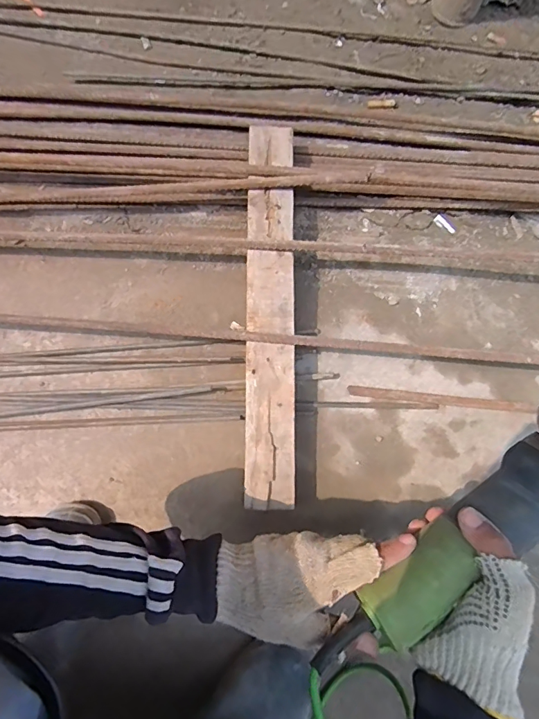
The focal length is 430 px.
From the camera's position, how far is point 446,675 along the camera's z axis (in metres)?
0.320

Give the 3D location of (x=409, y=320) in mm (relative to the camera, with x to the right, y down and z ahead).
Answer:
(193, -54, 602)

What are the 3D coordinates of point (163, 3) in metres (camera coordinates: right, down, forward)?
(-0.184, -0.618, 0.756)

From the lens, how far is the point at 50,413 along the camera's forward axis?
0.588 m

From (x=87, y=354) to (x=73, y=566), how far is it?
351 mm

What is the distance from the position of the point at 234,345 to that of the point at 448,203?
1.199 feet

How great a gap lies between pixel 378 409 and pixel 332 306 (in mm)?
155

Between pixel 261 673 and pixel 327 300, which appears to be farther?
pixel 327 300

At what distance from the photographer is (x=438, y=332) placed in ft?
1.975

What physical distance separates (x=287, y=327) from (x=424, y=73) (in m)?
0.497

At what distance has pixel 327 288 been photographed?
616 millimetres

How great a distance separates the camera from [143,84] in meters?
0.700

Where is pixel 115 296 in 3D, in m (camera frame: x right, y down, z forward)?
(-0.221, -0.091, 0.624)

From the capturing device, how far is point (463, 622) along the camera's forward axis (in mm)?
325

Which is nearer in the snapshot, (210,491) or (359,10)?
(210,491)

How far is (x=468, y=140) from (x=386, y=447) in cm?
46.7

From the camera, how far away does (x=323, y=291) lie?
24.21 inches

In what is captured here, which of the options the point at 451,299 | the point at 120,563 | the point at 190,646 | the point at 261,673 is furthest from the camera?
the point at 451,299

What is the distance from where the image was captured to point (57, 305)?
629mm

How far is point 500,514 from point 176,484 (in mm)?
376

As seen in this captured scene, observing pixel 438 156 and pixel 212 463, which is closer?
pixel 212 463

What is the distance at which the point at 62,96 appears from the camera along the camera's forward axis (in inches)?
27.46

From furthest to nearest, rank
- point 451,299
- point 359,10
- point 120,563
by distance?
point 359,10, point 451,299, point 120,563
